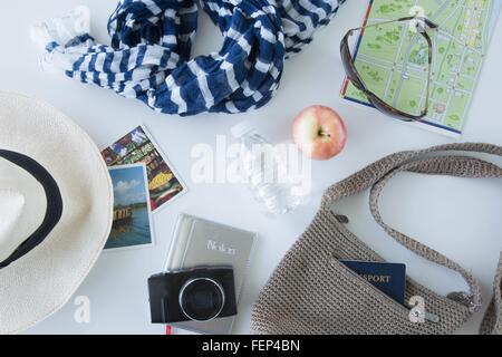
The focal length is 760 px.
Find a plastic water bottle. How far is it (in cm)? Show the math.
Position in the image: (267, 172)
Opposite edges: (239, 124), (289, 211)
Size in pixels = √((289 - 239)² + (211 - 124)²) = 100 px
Physical size ≈ 13.6 cm
Distance = focal length × physical size / size in pixels = 760 × 13.6 / 100 = 103.4 cm
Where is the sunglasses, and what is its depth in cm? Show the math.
Position in the image: (364, 87)
Opposite edges: (384, 113), (393, 20)
Size in pixels = √((393 - 384)² + (113 - 20)²) = 93 px
Physical size ≈ 12.4 cm
Distance = focal length × physical size / size in pixels = 760 × 12.4 / 93 = 101.3 cm
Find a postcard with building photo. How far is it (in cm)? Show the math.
Position in the image: (131, 208)
Opposite edges: (129, 165), (131, 247)
Size in pixels = √((131 - 129)² + (247 - 165)²) = 82 px
Physical size ≈ 10.8 cm
Distance = focal length × physical size / size in pixels = 760 × 10.8 / 82 = 100.1 cm
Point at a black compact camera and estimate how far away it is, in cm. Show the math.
Position in the image: (192, 295)
Opposite edges: (150, 300), (234, 289)
Size in pixels = √((234 - 150)² + (300 - 289)²) = 85 px
Physical size ≈ 11.1 cm
Distance = focal length × physical size / size in pixels = 760 × 11.1 / 85 = 99.2 cm
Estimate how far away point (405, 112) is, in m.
1.044
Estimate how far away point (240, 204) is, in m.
1.021
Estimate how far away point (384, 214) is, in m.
1.039
